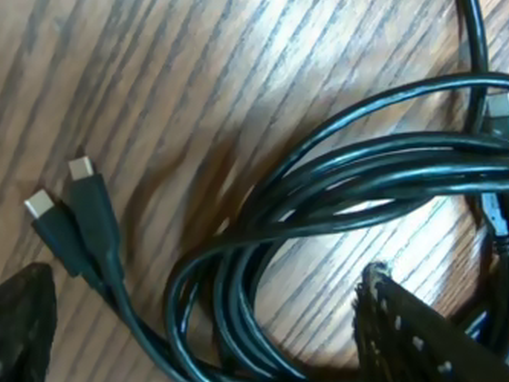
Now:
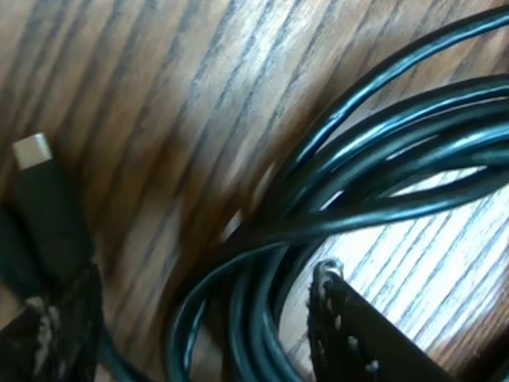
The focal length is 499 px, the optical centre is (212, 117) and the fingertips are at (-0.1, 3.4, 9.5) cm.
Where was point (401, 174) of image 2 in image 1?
[335, 201]
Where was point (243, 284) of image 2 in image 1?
[223, 272]
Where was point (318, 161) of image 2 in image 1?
[280, 186]
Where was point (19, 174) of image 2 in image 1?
[71, 183]
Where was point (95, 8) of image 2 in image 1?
[128, 69]
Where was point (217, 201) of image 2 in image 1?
[212, 208]
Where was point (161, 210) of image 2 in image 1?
[171, 212]
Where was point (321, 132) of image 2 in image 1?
[287, 164]
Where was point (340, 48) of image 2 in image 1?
[307, 100]
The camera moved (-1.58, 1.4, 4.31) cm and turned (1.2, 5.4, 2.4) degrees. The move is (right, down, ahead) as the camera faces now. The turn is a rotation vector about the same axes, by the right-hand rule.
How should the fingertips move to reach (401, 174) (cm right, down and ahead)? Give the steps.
Match in image 1: (335, 201)
Lens distortion: small
Corrected for the turn = (335, 201) rotated by (-1.2, -5.4, -2.4) degrees = (290, 206)
Parallax in x = 290 − 401 = -111 px
Pixels from centre = 290 − 212 = 78 px
Depth = (focal length × move right − pixels from centre × move ahead) ÷ parallax = (499 × (-1.58) − 78 × 4.31) ÷ (-111) = (-788.42 − 336.18) ÷ (-111) = -1124.6 ÷ (-111) = 10.1 cm
Right of the camera = (x − centre x) × depth ÷ focal length = (401 − 212) × 10.1 ÷ 499 = 3.8 cm
Down from the camera = (y − centre y) × depth ÷ focal length = (174 − 117) × 10.1 ÷ 499 = 1.2 cm
From the fingertips = (right, down, depth) − fingertips = (3.8, 1.2, 10.1) − (-0.1, 3.4, 9.5) = (3.9, -2.2, 0.6) cm
Would closing now pinch that exact spot? maybe
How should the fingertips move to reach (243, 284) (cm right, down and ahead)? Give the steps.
Match in image 1: (223, 272)
Lens distortion: small
Corrected for the turn = (223, 272) rotated by (-1.2, -5.4, -2.4) degrees = (183, 284)
Parallax in x = 183 − 243 = -60 px
Pixels from centre = 183 − 212 = -29 px
Depth = (focal length × move right − pixels from centre × move ahead) ÷ parallax = (499 × (-1.58) − (-29) × 4.31) ÷ (-60) = (-788.42 − (-124.99)) ÷ (-60) = -663.43 ÷ (-60) = 11.1 cm
Right of the camera = (x − centre x) × depth ÷ focal length = (243 − 212) × 11.1 ÷ 499 = 0.7 cm
Down from the camera = (y − centre y) × depth ÷ focal length = (284 − 117) × 11.1 ÷ 499 = 3.7 cm
From the fingertips = (right, down, depth) − fingertips = (0.7, 3.7, 11.1) − (-0.1, 3.4, 9.5) = (0.8, 0.3, 1.6) cm
Would closing now pinch that exact spot? maybe
